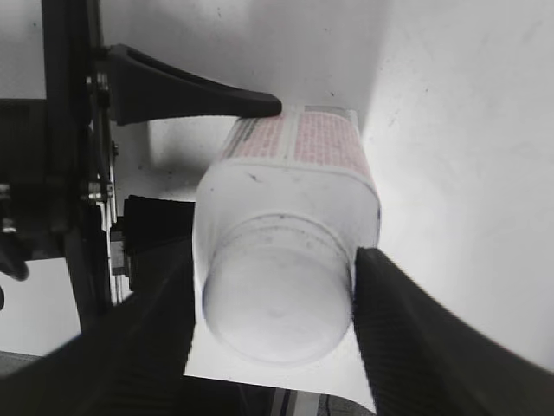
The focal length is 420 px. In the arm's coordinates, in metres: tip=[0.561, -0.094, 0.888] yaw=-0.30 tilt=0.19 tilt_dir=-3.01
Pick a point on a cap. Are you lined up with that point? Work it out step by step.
Cap: at (277, 303)
Spot straight below the gripper: (275, 281)
Gap right in the picture ~ 0.002 m
Gap up in the picture ~ 0.007 m (as if seen from straight overhead; perspective puts the point's pixel below the landing spot)
Picture right, in the arm's axes = (cos(yaw), sin(yaw)) = (cos(-0.30), sin(-0.30)) = (0.955, -0.296)
Picture up, in the arm's axes = (-sin(yaw), cos(yaw)) = (0.296, 0.955)
Move = gap right * picture right + gap up * picture up = 0.002 * (0.955, -0.296) + 0.007 * (0.296, 0.955) = (0.004, 0.006) m
New position = tip + move = (0.561, -0.094) + (0.004, 0.006) = (0.565, -0.088) m
Distance to move = sqrt(0.004**2 + 0.006**2) = 0.007 m
Lined up (within 0.02 m)? 0.007 < 0.02, so yes
